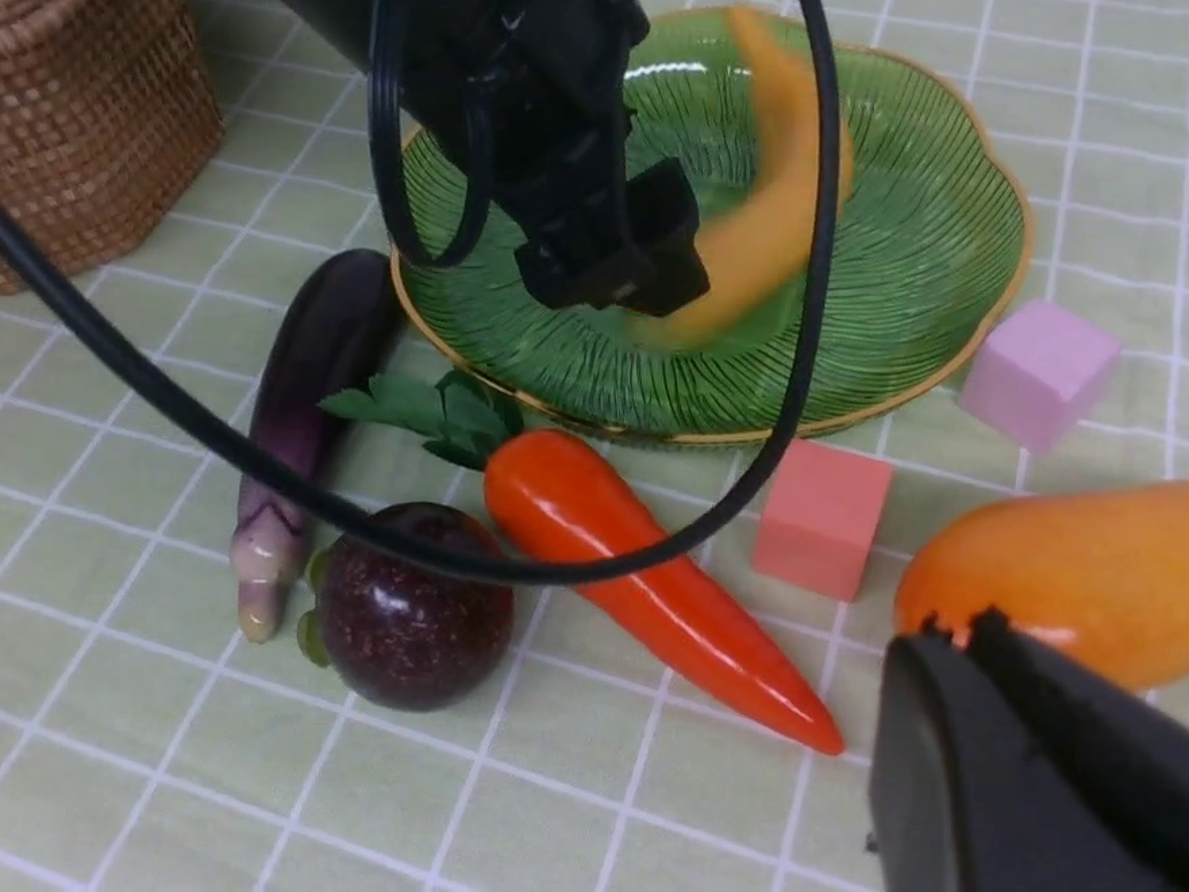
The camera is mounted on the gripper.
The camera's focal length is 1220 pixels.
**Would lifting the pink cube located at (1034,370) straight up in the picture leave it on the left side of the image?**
no

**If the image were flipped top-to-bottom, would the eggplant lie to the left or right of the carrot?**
left

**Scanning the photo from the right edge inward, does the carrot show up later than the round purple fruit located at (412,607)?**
no

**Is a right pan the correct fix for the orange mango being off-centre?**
yes

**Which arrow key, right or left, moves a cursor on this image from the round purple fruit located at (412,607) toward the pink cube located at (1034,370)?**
right

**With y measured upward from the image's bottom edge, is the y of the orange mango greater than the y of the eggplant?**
no

